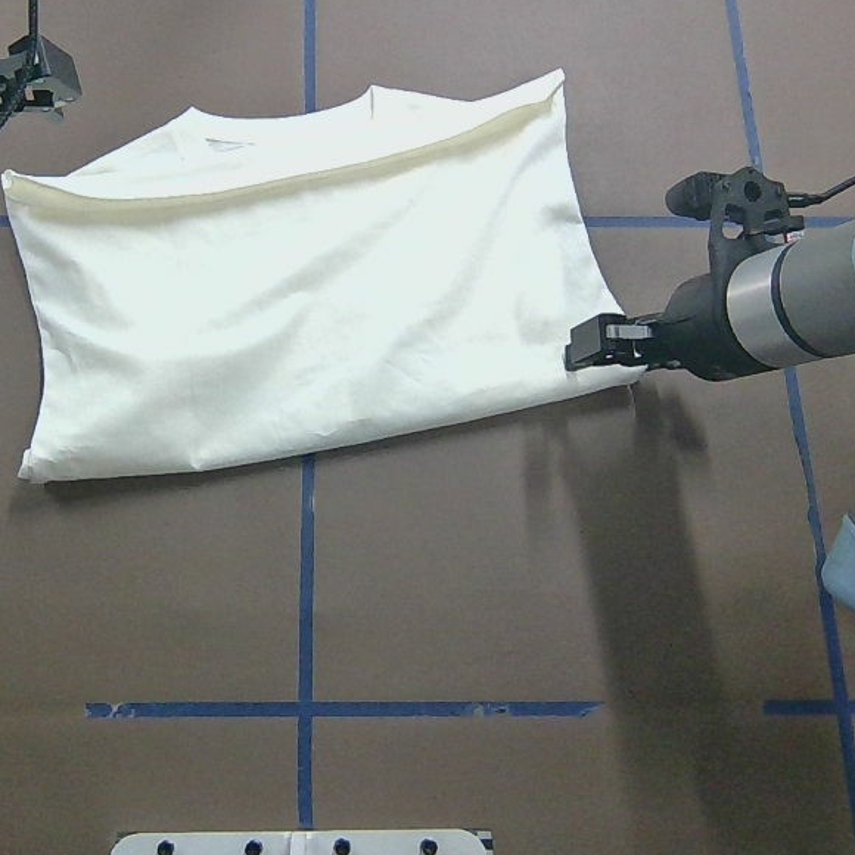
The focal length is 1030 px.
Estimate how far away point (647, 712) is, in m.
0.759
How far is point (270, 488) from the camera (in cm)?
81.6
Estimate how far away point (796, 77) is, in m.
0.952
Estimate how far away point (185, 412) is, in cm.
80.8
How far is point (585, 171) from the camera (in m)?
0.921
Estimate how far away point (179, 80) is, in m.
0.948
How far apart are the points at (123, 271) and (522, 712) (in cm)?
46.7
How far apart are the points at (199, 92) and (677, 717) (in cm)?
65.6
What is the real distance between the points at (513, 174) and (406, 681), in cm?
42.8
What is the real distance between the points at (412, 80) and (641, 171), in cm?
22.4
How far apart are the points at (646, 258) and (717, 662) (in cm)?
33.5
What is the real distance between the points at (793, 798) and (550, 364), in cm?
35.7
